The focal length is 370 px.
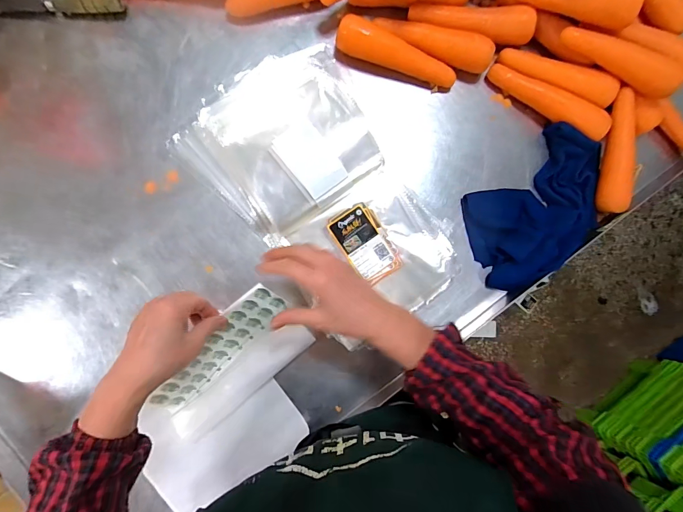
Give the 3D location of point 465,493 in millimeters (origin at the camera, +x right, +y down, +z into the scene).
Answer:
(92, 175, 264)

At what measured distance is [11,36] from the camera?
1.749ft

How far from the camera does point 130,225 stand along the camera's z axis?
21.25 inches

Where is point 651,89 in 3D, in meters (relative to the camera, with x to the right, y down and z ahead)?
(0.479, -0.256, 0.550)

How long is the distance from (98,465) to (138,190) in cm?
36.1

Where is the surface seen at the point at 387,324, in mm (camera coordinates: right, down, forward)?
(49, 72, 382)

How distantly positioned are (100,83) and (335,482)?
0.592 m

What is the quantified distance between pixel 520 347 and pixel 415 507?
1.475 m

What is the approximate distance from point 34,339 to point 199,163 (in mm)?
327

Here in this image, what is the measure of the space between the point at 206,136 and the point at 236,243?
0.157 m

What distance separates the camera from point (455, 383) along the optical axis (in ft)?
1.179

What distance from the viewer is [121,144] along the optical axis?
1.767 ft

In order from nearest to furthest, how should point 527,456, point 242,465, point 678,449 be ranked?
point 527,456 < point 242,465 < point 678,449

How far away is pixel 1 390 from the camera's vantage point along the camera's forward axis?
0.508 metres

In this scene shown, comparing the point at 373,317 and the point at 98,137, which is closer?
the point at 373,317

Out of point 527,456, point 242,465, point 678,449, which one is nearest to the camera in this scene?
point 527,456

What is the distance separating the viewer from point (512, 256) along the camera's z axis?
544 mm

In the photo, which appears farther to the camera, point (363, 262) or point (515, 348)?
point (515, 348)

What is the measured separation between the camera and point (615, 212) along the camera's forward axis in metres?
0.566

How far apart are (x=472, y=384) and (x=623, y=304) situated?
2.029m

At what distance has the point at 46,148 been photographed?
53.2 centimetres

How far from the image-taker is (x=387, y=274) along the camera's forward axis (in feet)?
1.772

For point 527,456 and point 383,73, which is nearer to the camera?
point 527,456
